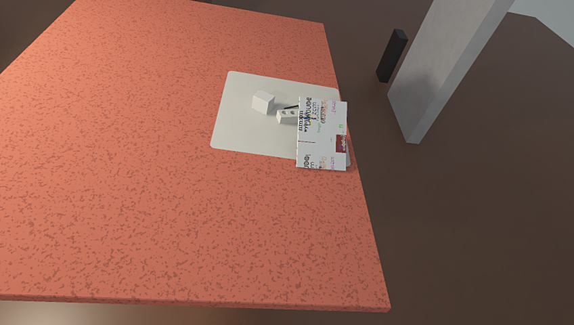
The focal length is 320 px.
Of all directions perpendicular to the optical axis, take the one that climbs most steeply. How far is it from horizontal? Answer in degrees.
roughly 44 degrees
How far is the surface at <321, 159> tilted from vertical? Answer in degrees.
roughly 57 degrees
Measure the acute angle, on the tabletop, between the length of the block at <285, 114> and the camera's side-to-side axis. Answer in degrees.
roughly 18 degrees
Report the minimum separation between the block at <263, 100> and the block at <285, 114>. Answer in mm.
roughly 27 mm
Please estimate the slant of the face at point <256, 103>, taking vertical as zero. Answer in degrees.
roughly 0 degrees
